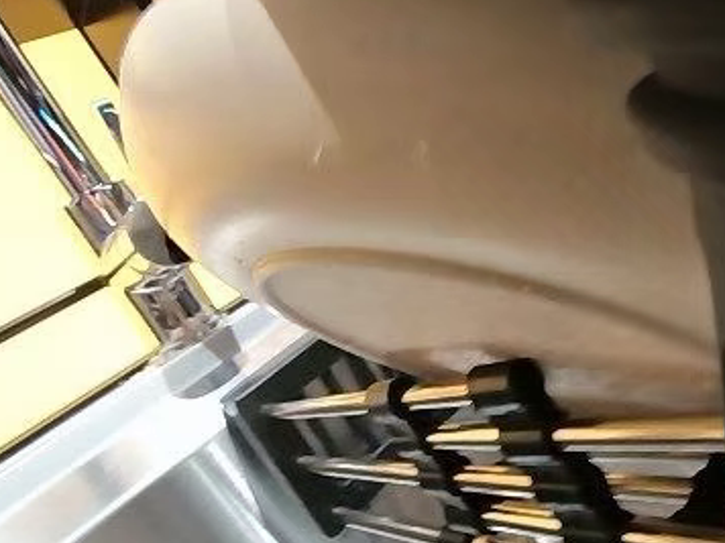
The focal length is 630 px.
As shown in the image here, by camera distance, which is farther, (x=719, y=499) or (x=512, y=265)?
(x=719, y=499)

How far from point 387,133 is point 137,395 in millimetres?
315

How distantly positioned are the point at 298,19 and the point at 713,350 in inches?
3.41

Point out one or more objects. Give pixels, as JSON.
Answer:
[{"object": "plate", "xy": [451, 163]}]

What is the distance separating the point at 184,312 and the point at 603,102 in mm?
354

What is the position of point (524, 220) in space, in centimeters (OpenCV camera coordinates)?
(2.4, -0.7, 9.1)

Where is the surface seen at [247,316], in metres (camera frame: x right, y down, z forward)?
(-0.068, 0.027, 0.399)

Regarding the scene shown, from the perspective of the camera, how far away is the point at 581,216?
0.288 feet

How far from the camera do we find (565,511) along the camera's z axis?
0.153 metres

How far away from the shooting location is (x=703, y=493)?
0.139 m

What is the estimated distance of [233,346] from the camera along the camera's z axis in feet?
1.252

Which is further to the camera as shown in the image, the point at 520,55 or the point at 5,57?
the point at 5,57

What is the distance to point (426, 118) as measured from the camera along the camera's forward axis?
0.090m

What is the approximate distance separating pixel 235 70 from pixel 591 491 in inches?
4.65

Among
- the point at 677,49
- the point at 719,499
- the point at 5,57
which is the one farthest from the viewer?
the point at 5,57

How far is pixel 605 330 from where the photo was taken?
10.9cm

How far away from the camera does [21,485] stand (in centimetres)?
32.8

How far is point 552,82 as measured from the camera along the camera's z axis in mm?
80
